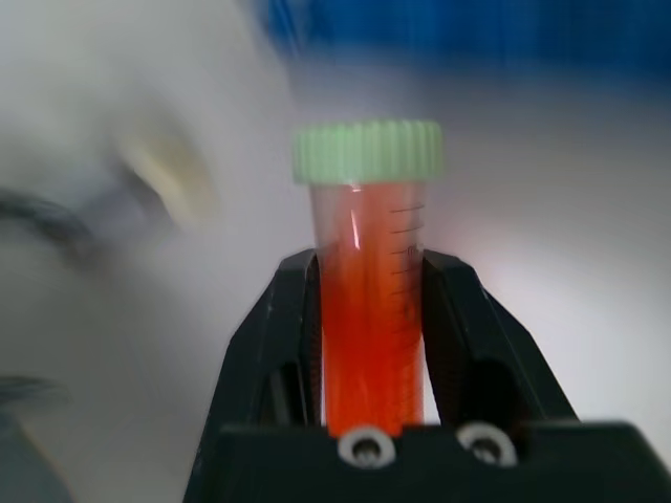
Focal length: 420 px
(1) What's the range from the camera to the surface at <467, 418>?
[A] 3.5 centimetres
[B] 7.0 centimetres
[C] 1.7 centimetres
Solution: [B] 7.0 centimetres
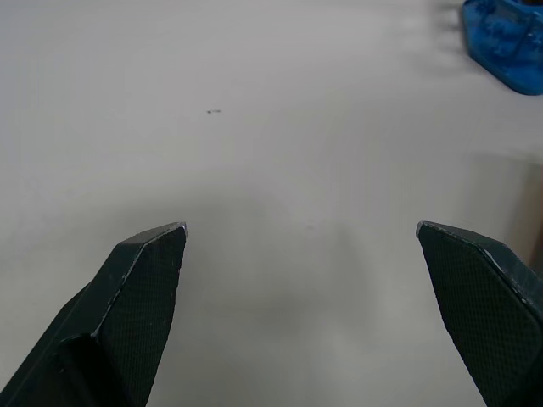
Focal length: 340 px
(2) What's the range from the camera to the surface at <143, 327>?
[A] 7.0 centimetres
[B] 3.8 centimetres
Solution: [A] 7.0 centimetres
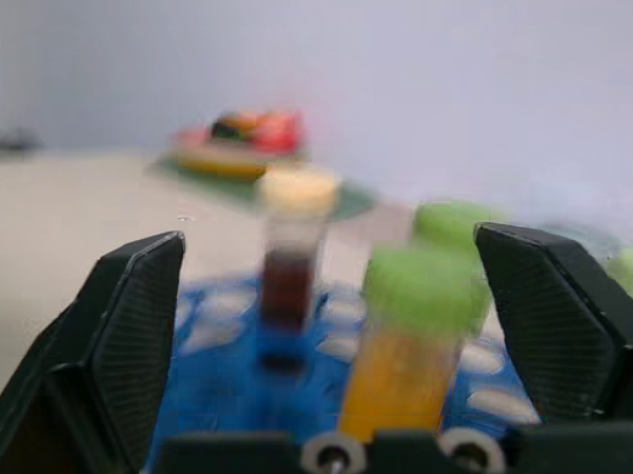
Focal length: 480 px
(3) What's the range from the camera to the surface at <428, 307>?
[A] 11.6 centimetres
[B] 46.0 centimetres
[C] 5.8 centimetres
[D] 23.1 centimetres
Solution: [A] 11.6 centimetres
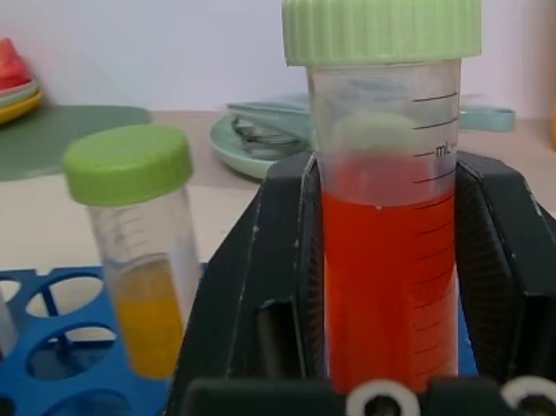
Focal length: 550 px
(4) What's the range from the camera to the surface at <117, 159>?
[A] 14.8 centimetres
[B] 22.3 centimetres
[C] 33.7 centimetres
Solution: [A] 14.8 centimetres
